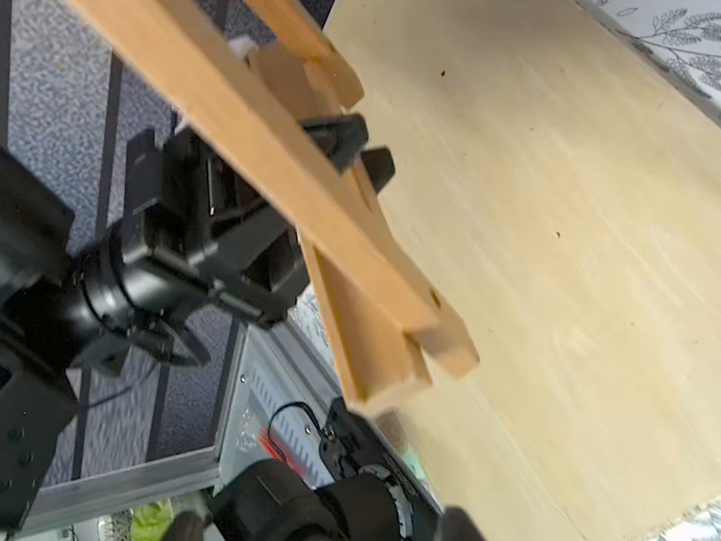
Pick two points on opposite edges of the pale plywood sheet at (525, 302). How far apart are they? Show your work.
Physical size ≈ 28.8 cm
Edges: (410, 438), (695, 105)
Apparent size = √((695 − 410)² + (438 − 105)²) = 438 px
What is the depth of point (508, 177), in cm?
36.7
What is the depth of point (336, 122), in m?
0.240
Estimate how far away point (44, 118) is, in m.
0.501
